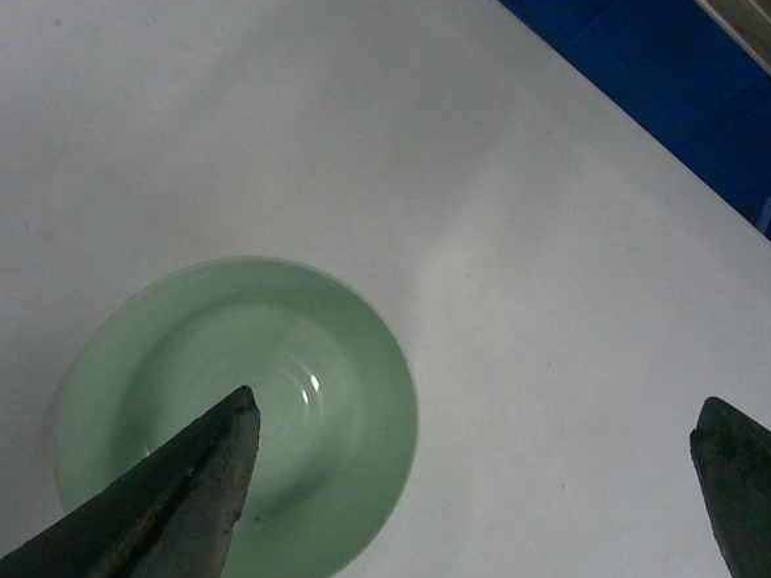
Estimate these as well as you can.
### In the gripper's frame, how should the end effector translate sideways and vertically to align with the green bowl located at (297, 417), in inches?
The alignment correction needed for the green bowl located at (297, 417) in gripper coordinates is 2.6 inches to the left and 3.5 inches down.

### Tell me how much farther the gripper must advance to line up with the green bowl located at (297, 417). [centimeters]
Still 9.1 centimeters.

